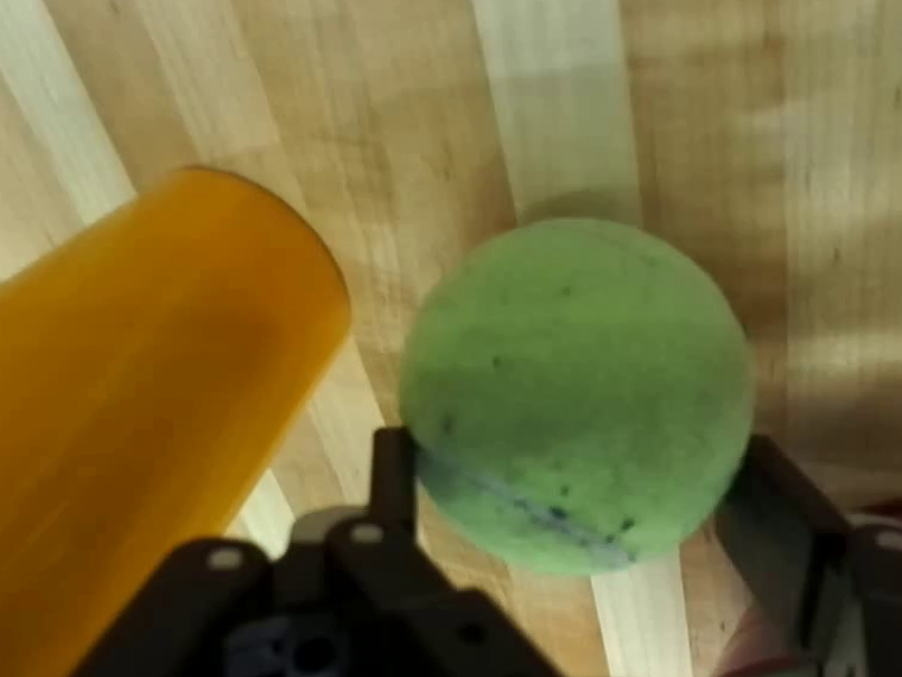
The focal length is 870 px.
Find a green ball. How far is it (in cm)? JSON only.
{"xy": [575, 383], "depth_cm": 13.1}
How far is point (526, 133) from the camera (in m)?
0.17
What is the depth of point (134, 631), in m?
0.10
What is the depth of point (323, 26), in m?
0.17
